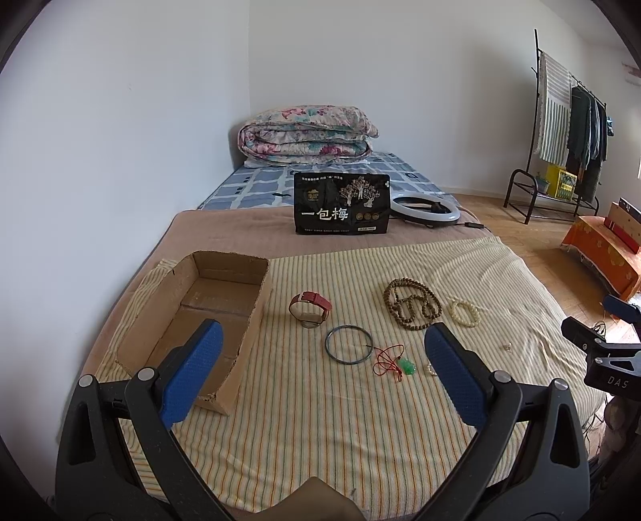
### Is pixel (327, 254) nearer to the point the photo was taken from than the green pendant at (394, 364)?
No

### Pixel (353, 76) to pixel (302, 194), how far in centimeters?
137.4 cm

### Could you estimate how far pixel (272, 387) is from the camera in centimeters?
28.6 cm

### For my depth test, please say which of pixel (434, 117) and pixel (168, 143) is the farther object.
Pixel (434, 117)

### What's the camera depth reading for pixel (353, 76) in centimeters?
138.7 cm

